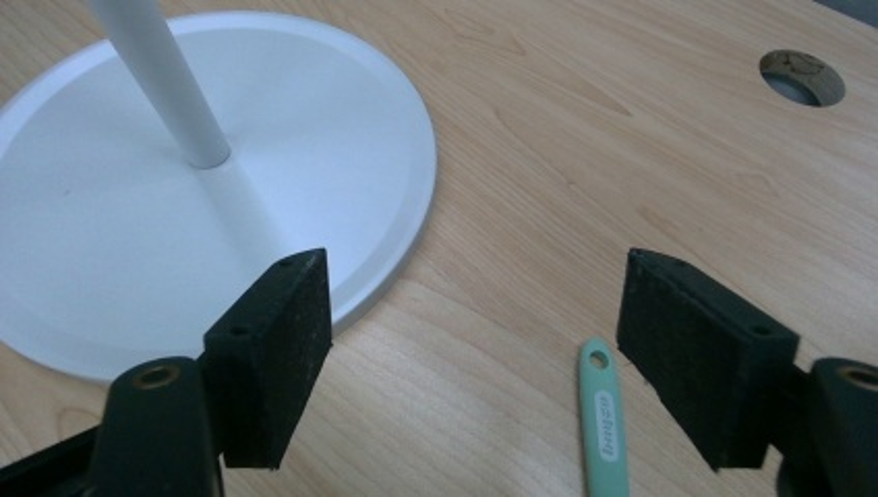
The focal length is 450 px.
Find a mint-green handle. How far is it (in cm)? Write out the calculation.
Position in the image: (599, 379)
Endpoints: (583, 419), (622, 416)
Apparent span = sqrt((622 - 583)**2 + (419 - 416)**2) = 39 px
True span ~ 1.4 cm
Depth = focal length * true span / apparent span = 450 * 1.4 / 39 = 16.2 cm
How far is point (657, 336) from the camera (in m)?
0.088
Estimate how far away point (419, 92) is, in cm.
24.8
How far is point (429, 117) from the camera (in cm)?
22.6
